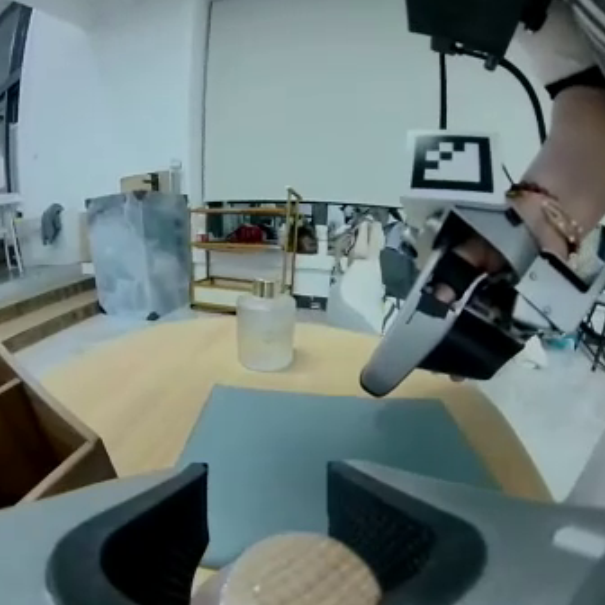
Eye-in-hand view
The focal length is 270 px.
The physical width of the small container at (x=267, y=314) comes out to 0.061 meters.
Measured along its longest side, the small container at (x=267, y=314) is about 0.099 meters.
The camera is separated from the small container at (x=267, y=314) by 0.281 meters.
